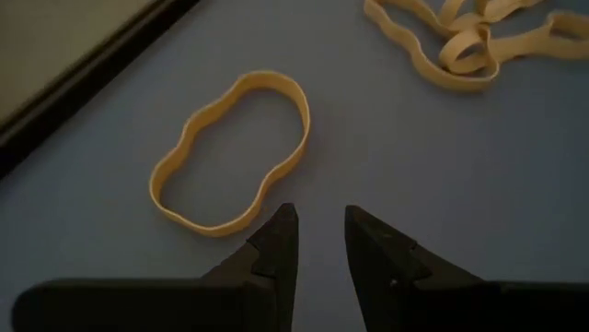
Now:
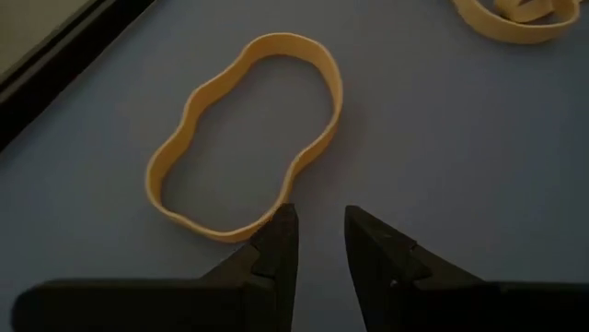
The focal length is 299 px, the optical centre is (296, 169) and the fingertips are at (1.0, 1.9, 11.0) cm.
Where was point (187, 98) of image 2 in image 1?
[187, 119]
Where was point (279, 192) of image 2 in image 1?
[255, 197]
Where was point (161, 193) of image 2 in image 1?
[161, 196]
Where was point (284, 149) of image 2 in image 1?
[263, 163]
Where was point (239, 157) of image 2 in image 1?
[226, 168]
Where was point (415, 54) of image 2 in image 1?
[373, 93]
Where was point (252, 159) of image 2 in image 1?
[236, 170]
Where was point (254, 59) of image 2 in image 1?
[243, 90]
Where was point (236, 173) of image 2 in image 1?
[222, 181]
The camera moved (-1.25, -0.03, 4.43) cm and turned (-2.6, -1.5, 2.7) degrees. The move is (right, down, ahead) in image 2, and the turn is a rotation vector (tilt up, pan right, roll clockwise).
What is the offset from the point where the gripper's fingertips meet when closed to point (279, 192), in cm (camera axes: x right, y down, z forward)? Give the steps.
Match in image 1: (255, 197)
Lens distortion: small
Corrected for the turn = (255, 197) rotated by (2.6, 1.5, -2.7) degrees = (264, 185)
Parallax in x = 264 − 279 = -15 px
Pixels from centre = 264 − 296 = -32 px
Depth = (focal length × move right − pixels from centre × move ahead) / parallax = (299 × (-1.25) − (-32) × 4.43) / (-15) = (-373.75 − (-141.76)) / (-15) = -231.99 / (-15) = 15.5 cm
Right of the camera = (x − centre x) × depth / focal length = (279 − 296) × 15.5 / 299 = -0.9 cm
Down from the camera = (y − centre y) × depth / focal length = (192 − 169) × 15.5 / 299 = 1.2 cm
From the fingertips = (right, down, depth) − fingertips = (-0.9, 1.2, 15.5) − (1.0, 1.9, 11.0) = (-1.9, -0.7, 4.5) cm
Would the fingertips close on that exact spot? no
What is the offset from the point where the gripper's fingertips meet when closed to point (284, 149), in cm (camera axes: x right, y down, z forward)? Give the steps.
Match in image 1: (263, 163)
Lens distortion: small
Corrected for the turn = (263, 163) rotated by (2.6, 1.5, -2.7) degrees = (270, 151)
Parallax in x = 270 − 284 = -14 px
Pixels from centre = 270 − 296 = -26 px
Depth = (focal length × move right − pixels from centre × move ahead) / parallax = (299 × (-1.25) − (-26) × 4.43) / (-14) = (-373.75 − (-115.18)) / (-14) = -258.57 / (-14) = 18.5 cm
Right of the camera = (x − centre x) × depth / focal length = (284 − 296) × 18.5 / 299 = -0.7 cm
Down from the camera = (y − centre y) × depth / focal length = (149 − 169) × 18.5 / 299 = -1.2 cm
From the fingertips = (right, down, depth) − fingertips = (-0.7, -1.2, 18.5) − (1.0, 1.9, 11.0) = (-1.7, -3.1, 7.5) cm
Would the fingertips close on that exact spot? no
